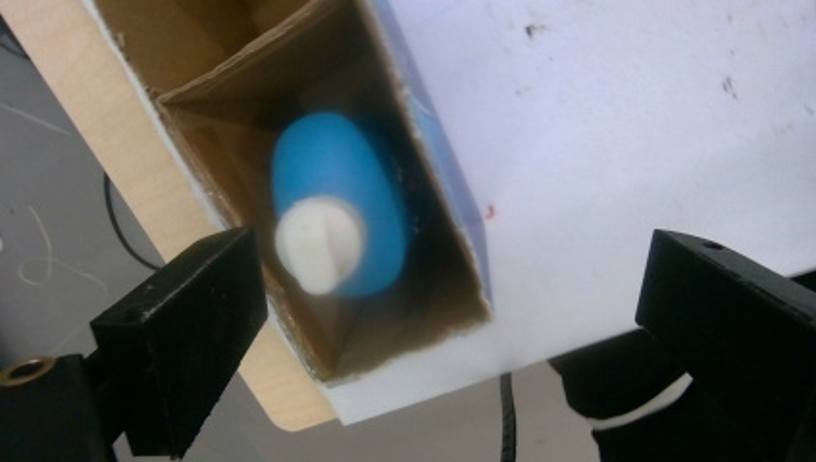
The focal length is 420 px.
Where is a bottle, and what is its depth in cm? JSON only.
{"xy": [339, 203], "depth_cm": 15.4}
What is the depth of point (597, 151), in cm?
31.5
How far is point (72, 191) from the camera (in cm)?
114.9
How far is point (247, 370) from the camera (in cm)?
43.9
